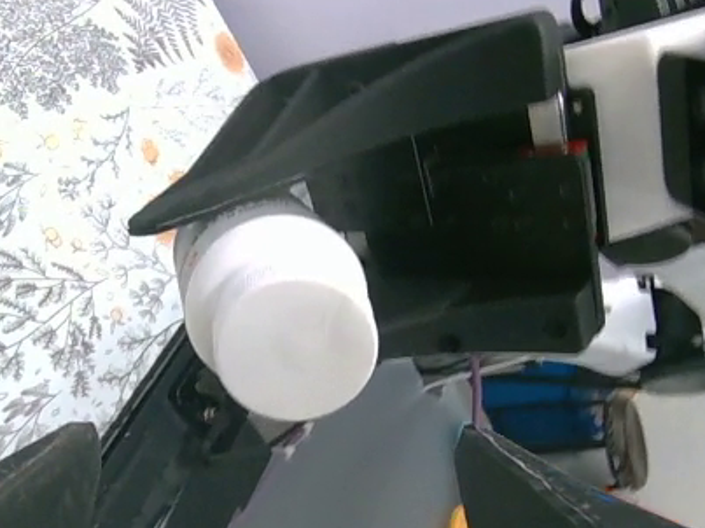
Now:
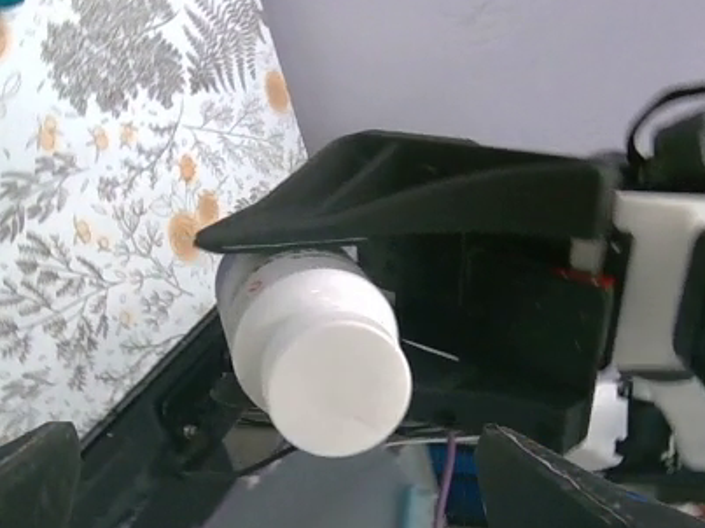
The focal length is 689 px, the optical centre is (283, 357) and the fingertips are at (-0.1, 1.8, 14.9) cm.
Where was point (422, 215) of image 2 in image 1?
[355, 132]
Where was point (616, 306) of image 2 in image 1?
[596, 170]
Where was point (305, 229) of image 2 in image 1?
[236, 184]
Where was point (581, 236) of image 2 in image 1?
[535, 101]
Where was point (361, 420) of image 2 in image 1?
[326, 373]
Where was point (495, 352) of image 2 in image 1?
[482, 259]
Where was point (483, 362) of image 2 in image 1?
[473, 274]
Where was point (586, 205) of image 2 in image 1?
[530, 63]
